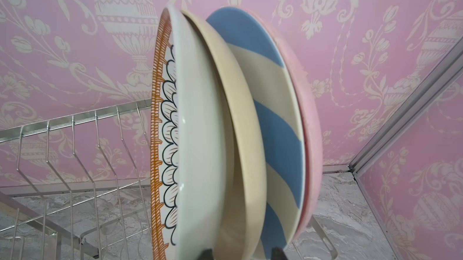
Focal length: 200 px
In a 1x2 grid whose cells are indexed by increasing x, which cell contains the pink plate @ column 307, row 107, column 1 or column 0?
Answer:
column 1
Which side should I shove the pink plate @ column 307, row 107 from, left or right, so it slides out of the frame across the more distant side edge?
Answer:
right
